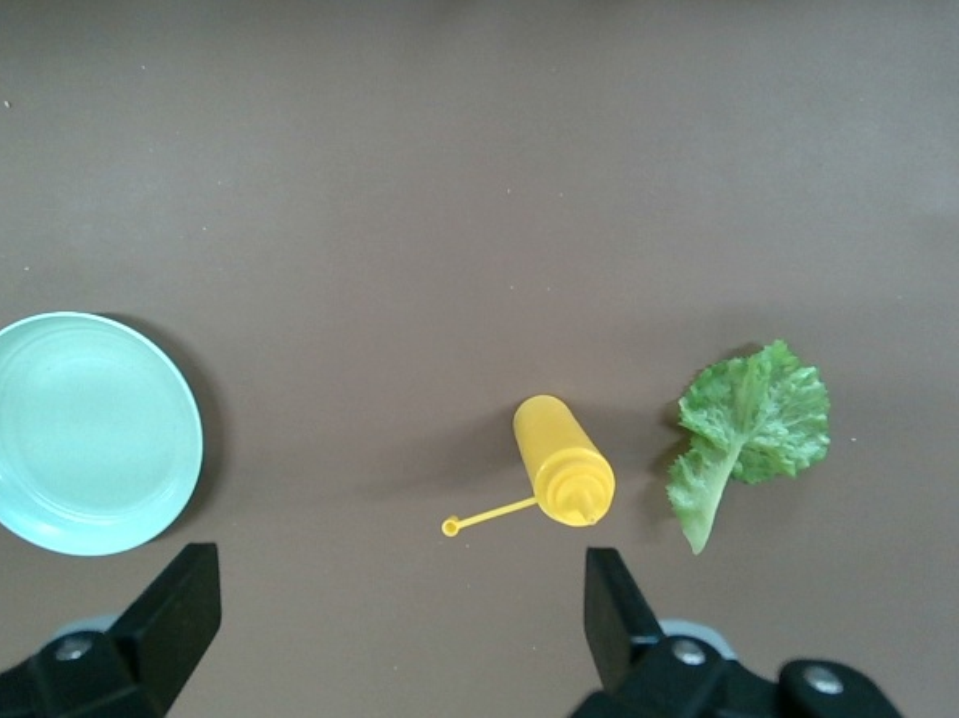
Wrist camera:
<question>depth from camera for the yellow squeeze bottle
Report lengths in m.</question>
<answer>0.362 meters</answer>
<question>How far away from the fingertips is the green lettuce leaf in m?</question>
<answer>0.405 meters</answer>
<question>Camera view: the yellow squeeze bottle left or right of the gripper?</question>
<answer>right</answer>
